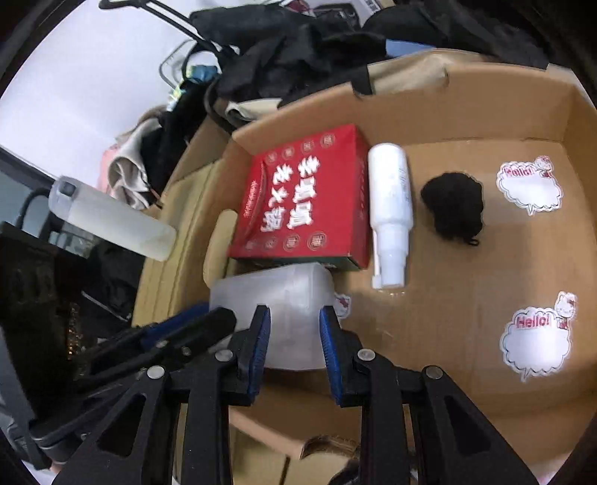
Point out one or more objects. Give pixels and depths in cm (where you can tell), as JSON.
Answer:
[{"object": "tall white flask", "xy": [112, 220], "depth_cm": 24.7}, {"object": "open cardboard box", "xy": [485, 93]}, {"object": "white spray bottle", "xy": [389, 209], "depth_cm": 12.7}, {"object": "black fuzzy ball", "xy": [453, 206], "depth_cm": 10.7}]

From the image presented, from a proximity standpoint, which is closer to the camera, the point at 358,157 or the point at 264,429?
the point at 264,429

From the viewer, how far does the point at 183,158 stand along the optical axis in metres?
0.455

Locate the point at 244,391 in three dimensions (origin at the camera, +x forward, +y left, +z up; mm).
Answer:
(63, 16, -44)

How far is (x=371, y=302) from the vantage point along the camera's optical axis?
0.140 metres

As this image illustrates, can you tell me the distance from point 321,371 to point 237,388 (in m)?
0.095

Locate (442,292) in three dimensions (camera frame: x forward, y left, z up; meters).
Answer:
(0.116, -0.088, -0.023)

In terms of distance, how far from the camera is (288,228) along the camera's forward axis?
15.5 cm

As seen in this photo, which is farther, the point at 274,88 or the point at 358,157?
the point at 274,88

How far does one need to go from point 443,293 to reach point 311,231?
0.091m

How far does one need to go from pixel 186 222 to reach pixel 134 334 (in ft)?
0.788

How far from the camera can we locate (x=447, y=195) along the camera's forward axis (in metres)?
0.108

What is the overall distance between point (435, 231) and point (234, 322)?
14.0 centimetres

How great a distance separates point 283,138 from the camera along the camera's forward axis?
18.0cm

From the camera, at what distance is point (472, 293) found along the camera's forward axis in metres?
0.104

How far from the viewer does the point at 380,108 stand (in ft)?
0.433

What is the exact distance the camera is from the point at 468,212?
10.2 cm

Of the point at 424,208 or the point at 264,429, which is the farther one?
the point at 424,208
